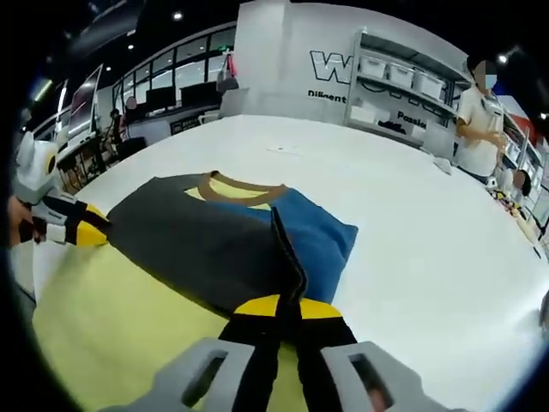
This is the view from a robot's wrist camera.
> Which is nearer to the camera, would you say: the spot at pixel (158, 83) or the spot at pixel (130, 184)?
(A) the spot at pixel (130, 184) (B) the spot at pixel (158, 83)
A
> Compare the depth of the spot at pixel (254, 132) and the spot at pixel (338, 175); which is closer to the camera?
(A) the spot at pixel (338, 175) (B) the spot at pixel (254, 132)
A
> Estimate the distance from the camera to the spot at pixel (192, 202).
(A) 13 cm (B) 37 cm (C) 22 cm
C
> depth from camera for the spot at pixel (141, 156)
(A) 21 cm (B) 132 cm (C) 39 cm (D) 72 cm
C
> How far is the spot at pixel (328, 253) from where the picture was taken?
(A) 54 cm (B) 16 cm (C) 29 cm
B
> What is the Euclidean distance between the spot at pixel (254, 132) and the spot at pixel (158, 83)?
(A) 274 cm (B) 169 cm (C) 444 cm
C
